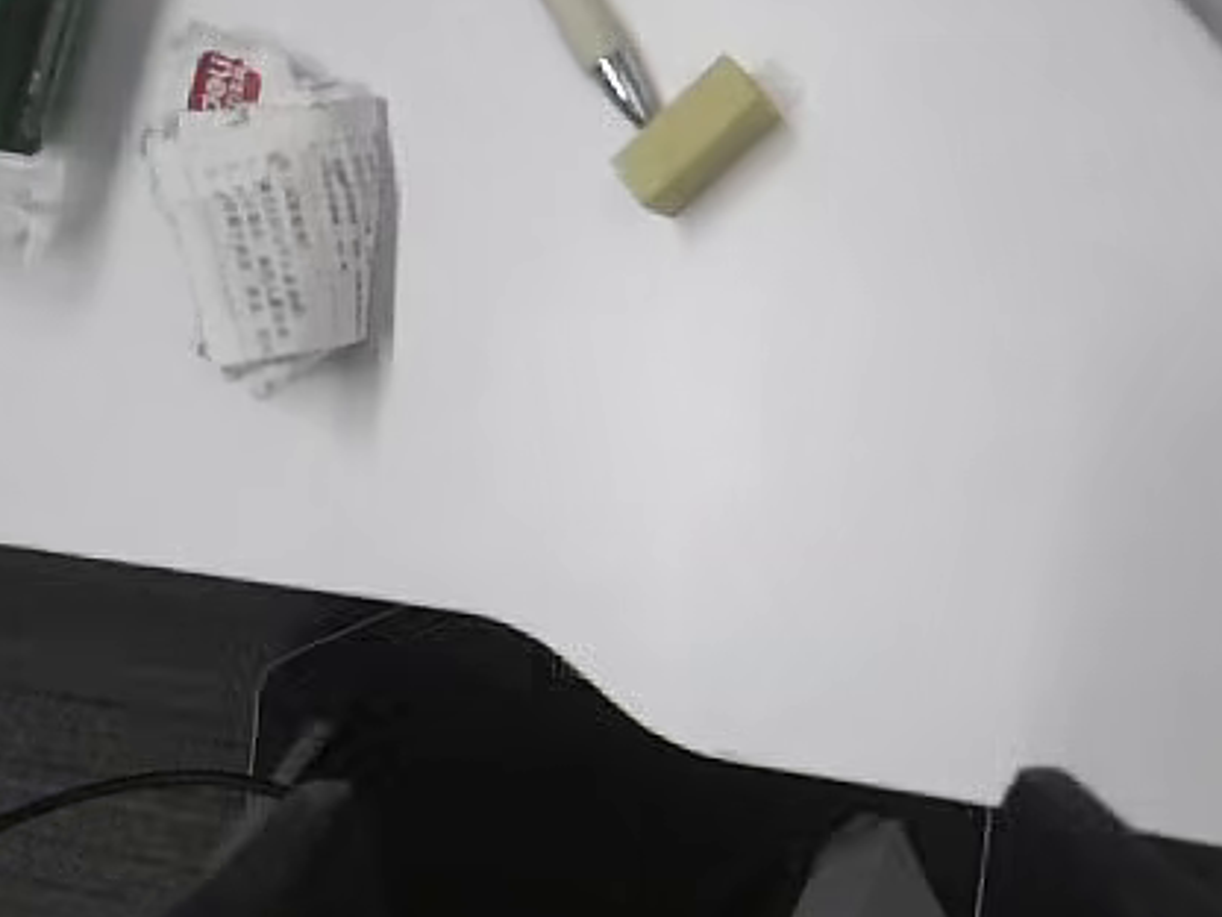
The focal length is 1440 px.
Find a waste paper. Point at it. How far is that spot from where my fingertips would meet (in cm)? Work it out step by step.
Where the fingertips would meet: at (682, 892), depth ≈ 12.1 cm
Waste paper: at (280, 230), depth ≈ 29.6 cm
Ahead = object depth - fingertip depth = 29.6 - 12.1 = 17.5 cm
Right of the fingertips ≈ -8.4 cm
Down from the fingertips ≈ -9.9 cm
Distance = √(ahead² + right² + down²) = √(17.5² + (-8.4)² + (-9.9)²) = 21.8 cm
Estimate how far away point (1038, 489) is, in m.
0.293
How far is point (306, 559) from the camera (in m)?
0.337
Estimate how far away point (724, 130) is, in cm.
28.0
